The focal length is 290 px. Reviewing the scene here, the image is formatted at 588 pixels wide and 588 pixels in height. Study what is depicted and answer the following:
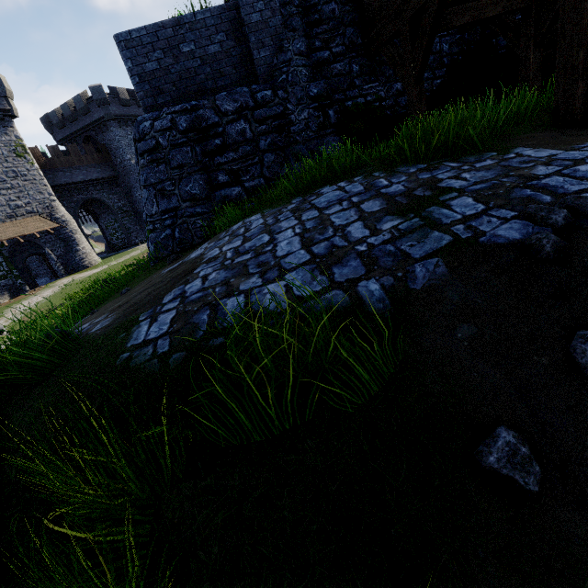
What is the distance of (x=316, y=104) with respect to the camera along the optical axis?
8.15 meters

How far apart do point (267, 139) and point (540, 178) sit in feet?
23.4

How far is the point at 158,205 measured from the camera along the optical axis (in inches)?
311

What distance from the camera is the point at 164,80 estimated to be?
26.4 feet

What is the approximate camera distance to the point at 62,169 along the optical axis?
103 feet

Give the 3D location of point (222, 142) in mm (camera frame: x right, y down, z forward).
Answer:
(-1941, -4121, 8016)

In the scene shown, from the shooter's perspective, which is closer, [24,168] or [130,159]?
[24,168]

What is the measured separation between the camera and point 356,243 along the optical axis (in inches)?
102

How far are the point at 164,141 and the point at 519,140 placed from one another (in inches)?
296

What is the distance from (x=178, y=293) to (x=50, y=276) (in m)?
34.5

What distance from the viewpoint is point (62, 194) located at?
31.7 m

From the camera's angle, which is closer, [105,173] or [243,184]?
[243,184]

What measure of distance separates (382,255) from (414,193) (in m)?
1.15

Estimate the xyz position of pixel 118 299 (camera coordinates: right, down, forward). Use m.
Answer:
(-3.00, 0.10, 5.01)

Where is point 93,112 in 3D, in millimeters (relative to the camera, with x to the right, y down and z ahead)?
(-22981, -20772, 33656)

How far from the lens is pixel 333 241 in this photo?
2.77m

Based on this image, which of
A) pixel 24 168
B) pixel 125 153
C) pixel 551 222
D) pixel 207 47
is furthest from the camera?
pixel 125 153

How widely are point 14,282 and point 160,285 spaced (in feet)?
101

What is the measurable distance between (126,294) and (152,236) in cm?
366

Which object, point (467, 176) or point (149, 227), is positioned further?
point (149, 227)

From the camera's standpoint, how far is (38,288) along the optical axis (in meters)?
25.8

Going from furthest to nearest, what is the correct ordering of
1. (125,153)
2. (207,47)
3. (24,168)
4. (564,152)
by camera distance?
(125,153), (24,168), (207,47), (564,152)
